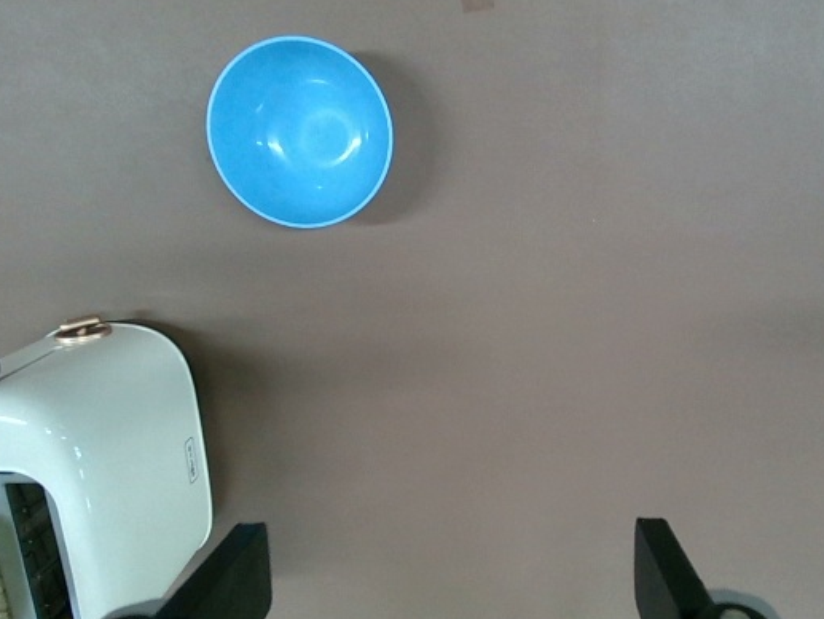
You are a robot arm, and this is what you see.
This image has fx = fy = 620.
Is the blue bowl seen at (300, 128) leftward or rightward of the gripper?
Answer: left
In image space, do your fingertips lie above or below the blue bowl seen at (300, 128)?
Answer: below
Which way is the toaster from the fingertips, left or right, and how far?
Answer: left 26.2 centimeters
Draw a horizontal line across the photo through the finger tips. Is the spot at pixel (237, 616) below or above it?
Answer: below
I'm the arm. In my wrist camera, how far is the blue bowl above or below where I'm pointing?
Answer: up 16.9 centimeters
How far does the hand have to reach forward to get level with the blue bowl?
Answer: about 34.6 centimeters
